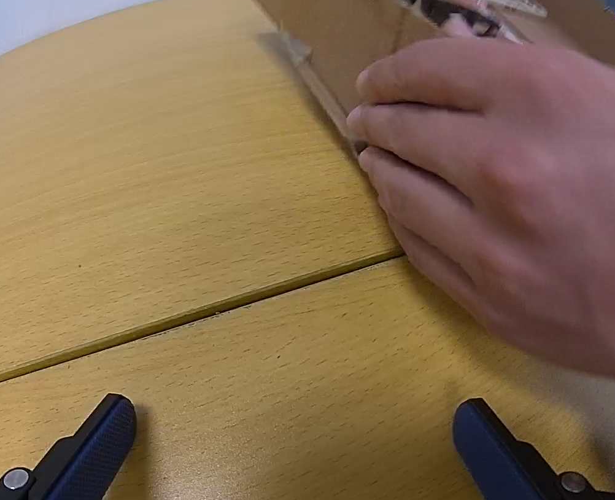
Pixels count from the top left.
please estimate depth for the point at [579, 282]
Its depth is about 7.0 centimetres.
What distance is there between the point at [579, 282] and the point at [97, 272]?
My estimate is 17.2 centimetres.
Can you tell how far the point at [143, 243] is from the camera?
15.8 centimetres.
